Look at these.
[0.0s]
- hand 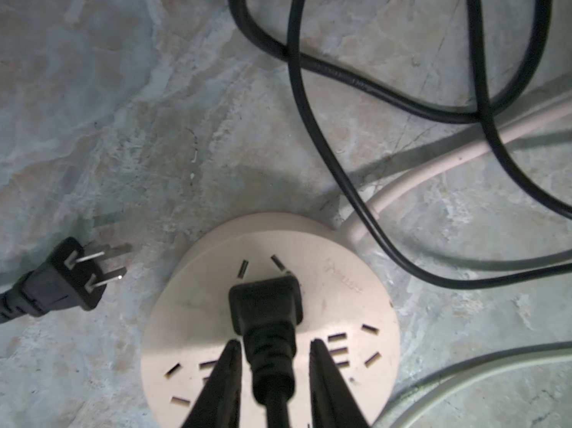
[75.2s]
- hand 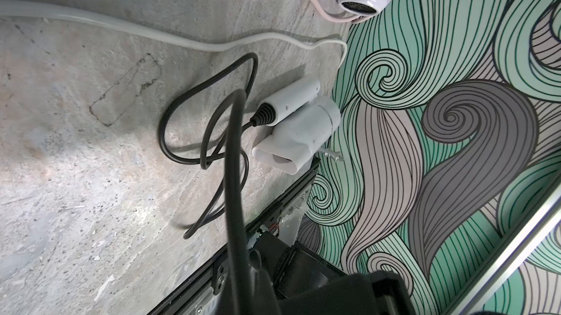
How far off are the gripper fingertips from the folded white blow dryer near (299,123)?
approx. 0.260 m
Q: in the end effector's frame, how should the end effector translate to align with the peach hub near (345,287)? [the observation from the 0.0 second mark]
0.029 m right, 0.013 m up
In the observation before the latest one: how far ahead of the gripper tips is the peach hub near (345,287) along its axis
approx. 0.016 m
